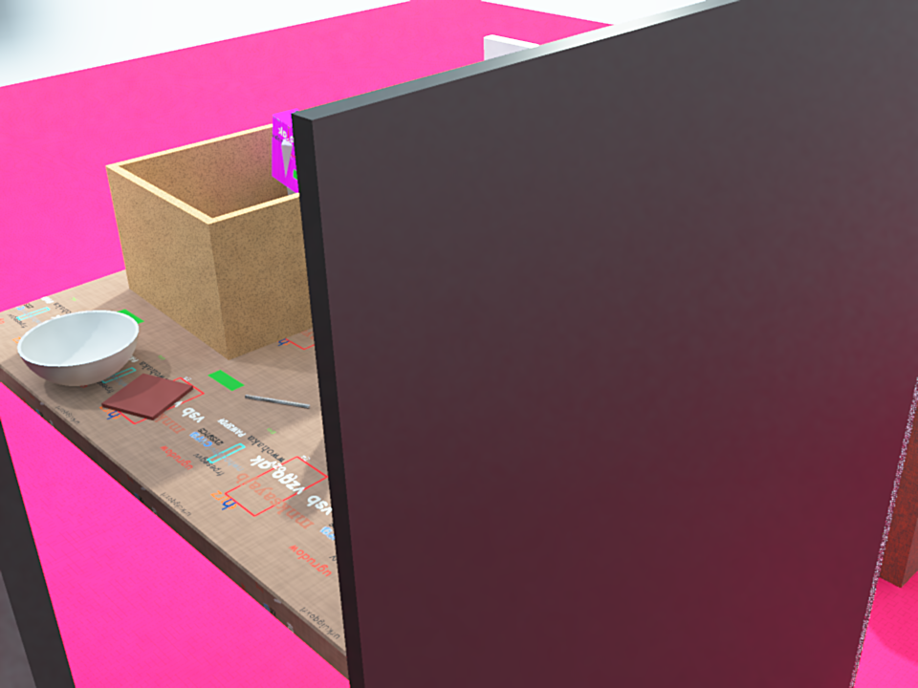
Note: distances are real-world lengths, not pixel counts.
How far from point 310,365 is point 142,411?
0.193 meters

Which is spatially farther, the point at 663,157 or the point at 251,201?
the point at 251,201

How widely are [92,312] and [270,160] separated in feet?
1.153

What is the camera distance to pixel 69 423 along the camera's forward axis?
111.5 centimetres

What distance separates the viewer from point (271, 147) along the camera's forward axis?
4.757 ft

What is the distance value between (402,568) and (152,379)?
52.2cm

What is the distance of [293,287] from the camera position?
1.246 metres

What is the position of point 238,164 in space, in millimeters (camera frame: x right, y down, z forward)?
(-298, -242, 1426)

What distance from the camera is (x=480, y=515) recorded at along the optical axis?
81.8 centimetres

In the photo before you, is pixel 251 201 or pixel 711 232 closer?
pixel 711 232

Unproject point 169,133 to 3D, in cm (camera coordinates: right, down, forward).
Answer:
(-127.8, -93.2, 466.7)

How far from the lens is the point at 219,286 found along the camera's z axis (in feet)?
3.866

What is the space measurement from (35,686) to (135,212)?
2.662 ft

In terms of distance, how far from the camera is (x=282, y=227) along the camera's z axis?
1.206 m

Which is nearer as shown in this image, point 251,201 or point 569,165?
point 569,165

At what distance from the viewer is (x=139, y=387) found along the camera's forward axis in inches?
45.86

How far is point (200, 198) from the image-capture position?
140.6cm
